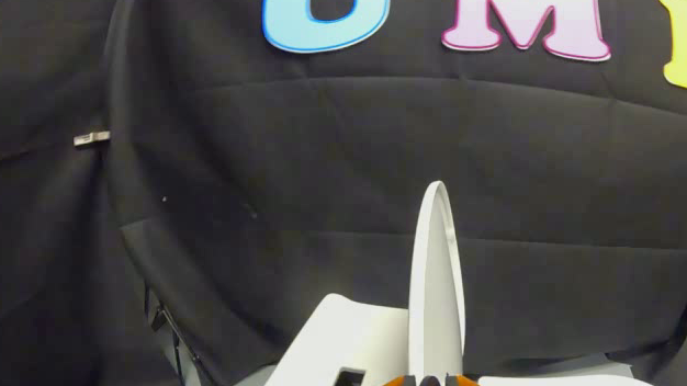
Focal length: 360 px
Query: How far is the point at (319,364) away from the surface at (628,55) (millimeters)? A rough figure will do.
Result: ~871 mm
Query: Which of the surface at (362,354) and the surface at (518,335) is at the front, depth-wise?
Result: the surface at (362,354)
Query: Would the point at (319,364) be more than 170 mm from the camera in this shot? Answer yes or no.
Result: yes
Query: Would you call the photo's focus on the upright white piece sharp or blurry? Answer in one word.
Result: Sharp
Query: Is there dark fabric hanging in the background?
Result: Yes, black fabric.
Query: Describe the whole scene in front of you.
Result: A large black cloth with creases fills the background, with colourful cut-out letters along the top and a small clip at the left. In front of you, a thin, rounded white piece stands upright near the bottom centre, beside other smooth white surfaces. Bits of orange and black show at the bottom edge, probably part of your gripper.
